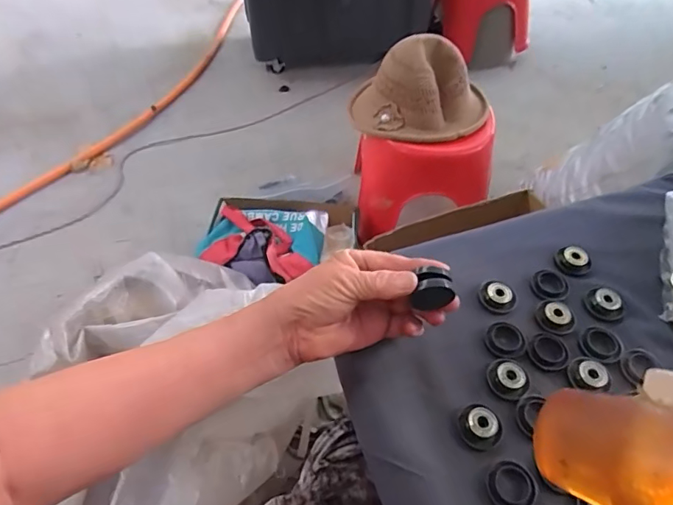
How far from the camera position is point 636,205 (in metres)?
0.512

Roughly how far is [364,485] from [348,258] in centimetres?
18.8

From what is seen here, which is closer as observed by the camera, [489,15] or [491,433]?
[491,433]

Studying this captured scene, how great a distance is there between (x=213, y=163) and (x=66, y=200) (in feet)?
1.220

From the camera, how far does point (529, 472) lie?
0.341 m

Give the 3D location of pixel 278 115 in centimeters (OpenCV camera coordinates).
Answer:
(-17.1, -40.6, 144.5)

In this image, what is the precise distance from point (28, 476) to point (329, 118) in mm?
1163

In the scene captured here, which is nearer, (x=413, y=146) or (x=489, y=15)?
(x=413, y=146)

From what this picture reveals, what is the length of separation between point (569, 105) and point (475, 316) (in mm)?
1342

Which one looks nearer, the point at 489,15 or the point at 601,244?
the point at 601,244

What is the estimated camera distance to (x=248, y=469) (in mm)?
637

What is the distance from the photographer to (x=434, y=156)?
3.119 ft

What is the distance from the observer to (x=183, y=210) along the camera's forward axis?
1.214 m

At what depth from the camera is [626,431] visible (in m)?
0.219

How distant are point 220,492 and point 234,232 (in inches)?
19.43

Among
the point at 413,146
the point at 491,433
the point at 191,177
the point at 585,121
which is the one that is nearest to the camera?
the point at 491,433

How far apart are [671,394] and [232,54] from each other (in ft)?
5.444

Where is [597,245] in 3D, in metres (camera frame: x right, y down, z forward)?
(0.256, -0.007, 0.480)

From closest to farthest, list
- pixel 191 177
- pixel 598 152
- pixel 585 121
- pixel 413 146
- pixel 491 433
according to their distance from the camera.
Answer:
1. pixel 491 433
2. pixel 598 152
3. pixel 413 146
4. pixel 191 177
5. pixel 585 121

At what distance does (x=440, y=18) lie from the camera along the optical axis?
168.6 cm

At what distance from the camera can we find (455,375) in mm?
393

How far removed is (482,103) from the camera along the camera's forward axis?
1.018 meters

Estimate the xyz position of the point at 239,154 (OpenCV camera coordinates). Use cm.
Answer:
(-27.0, -27.4, 136.4)
